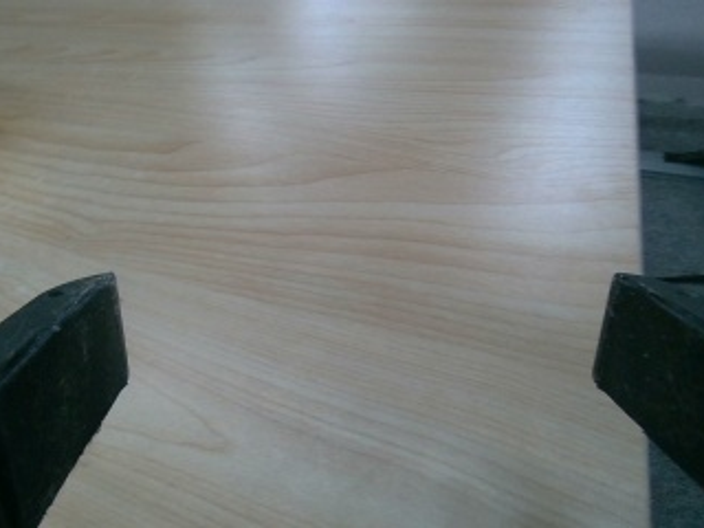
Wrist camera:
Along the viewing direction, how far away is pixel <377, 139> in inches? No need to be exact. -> 9 in
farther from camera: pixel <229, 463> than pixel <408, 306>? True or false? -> false
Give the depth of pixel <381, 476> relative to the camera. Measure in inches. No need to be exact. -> 5 in
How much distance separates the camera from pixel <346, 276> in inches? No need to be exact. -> 7 in
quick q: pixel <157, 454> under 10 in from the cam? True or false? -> true
